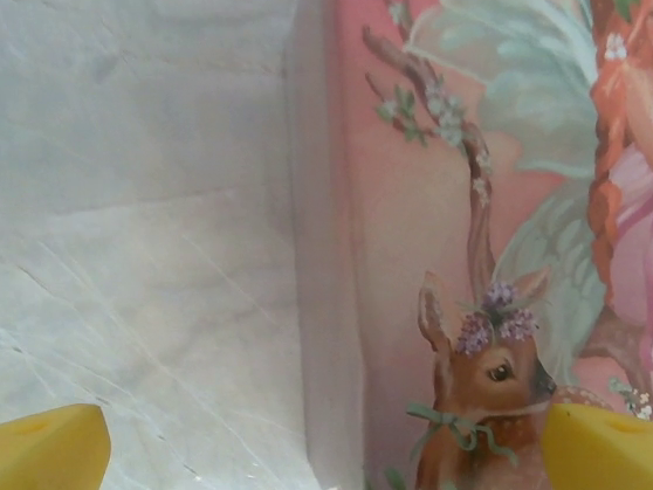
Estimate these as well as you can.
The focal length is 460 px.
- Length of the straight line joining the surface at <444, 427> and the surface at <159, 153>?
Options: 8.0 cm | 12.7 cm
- 12.7 cm
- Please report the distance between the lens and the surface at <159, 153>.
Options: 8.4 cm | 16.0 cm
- 16.0 cm
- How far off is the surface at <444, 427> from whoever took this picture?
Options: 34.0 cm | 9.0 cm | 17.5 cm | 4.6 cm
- 9.0 cm
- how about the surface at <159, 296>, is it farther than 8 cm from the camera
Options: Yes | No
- Yes
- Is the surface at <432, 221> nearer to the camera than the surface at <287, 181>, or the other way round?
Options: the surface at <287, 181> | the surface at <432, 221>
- the surface at <432, 221>
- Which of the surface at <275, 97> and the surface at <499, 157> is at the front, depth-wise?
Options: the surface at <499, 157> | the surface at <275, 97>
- the surface at <499, 157>
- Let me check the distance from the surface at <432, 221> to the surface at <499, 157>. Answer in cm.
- 1.9 cm
